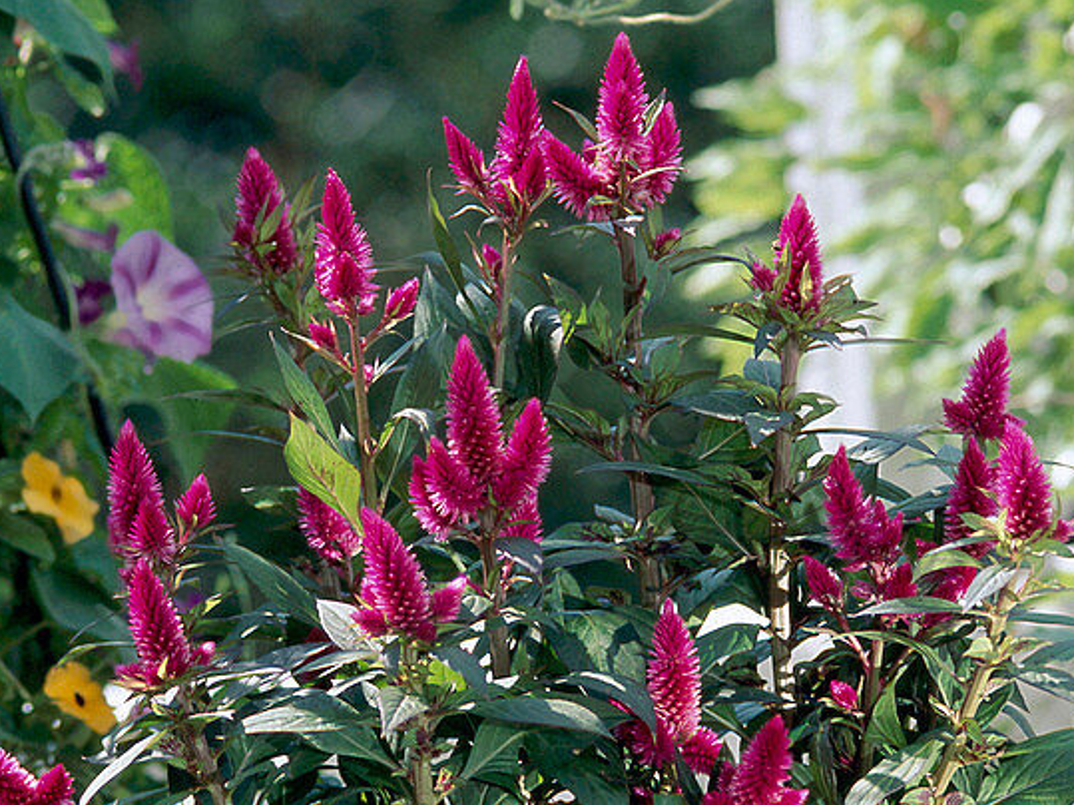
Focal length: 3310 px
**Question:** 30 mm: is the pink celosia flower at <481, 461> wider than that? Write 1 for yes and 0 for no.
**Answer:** 1

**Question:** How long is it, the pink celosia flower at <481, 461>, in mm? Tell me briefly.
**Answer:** A ruler laid along the pink celosia flower at <481, 461> would read about 73 mm.

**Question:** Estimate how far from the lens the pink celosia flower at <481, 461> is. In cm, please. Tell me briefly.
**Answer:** In this image, the depth of the pink celosia flower at <481, 461> is roughly 123.4 cm.

